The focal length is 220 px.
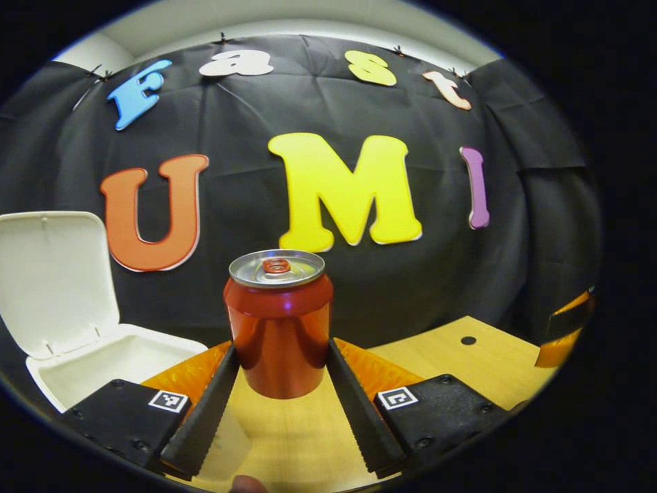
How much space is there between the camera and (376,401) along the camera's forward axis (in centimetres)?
6.6

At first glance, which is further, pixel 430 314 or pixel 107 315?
pixel 430 314

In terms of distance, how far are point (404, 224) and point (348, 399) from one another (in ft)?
1.54

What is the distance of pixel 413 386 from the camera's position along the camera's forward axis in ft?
0.23

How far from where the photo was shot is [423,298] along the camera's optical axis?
21.78 inches

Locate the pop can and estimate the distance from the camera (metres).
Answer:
(278, 322), 0.095 metres

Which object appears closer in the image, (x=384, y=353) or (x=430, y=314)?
(x=384, y=353)

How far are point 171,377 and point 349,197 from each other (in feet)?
1.51

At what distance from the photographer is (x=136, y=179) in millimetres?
346

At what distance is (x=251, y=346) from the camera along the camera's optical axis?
102mm

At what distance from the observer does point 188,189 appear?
39.2 centimetres

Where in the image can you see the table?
(490, 363)

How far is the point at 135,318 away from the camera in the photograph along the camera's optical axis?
0.34 metres

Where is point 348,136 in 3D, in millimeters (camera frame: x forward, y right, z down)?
(467, 59, -298)

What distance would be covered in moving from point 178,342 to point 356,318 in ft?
1.35

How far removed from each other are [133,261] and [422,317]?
775 mm

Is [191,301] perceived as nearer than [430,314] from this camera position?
Yes

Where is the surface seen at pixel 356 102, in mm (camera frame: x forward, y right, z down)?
(463, 98, -432)

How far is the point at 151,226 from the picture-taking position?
1.200 feet
